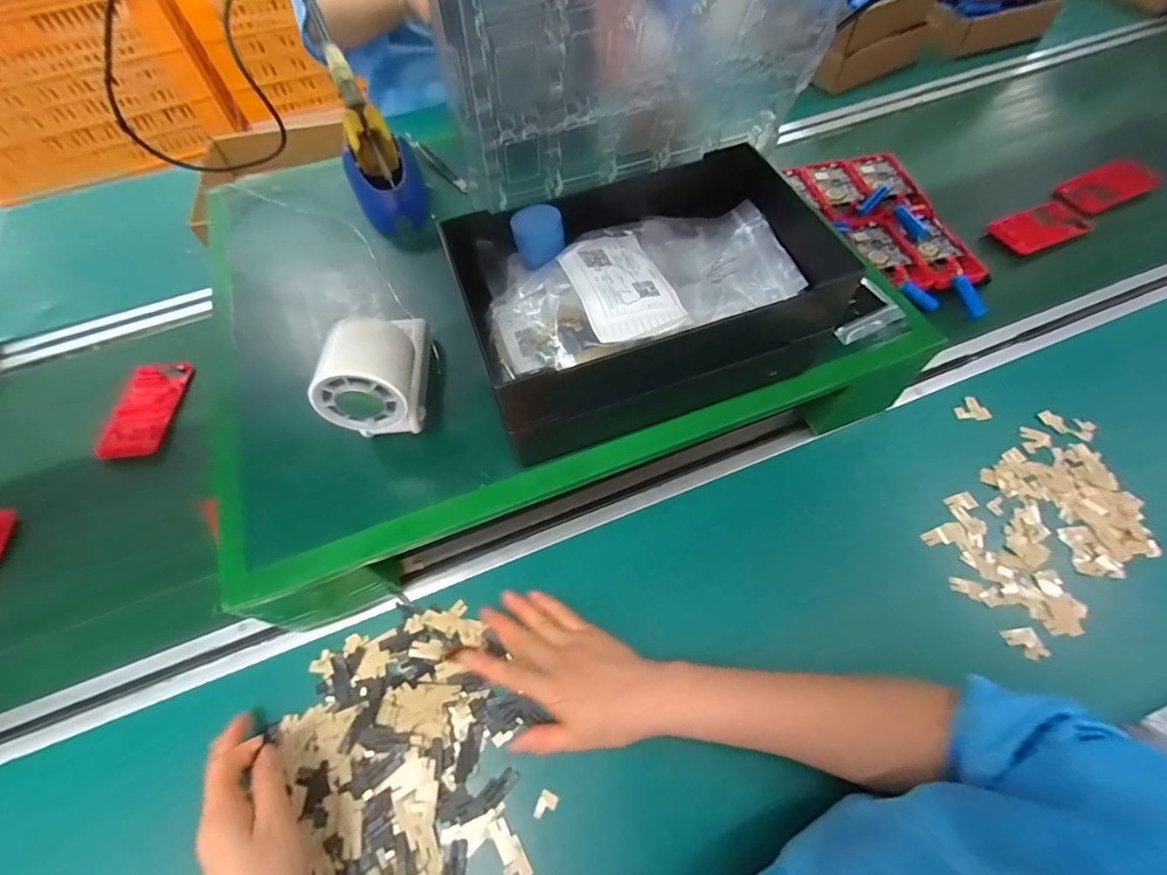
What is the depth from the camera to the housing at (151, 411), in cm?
56.2
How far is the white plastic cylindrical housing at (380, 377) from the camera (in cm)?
39.7
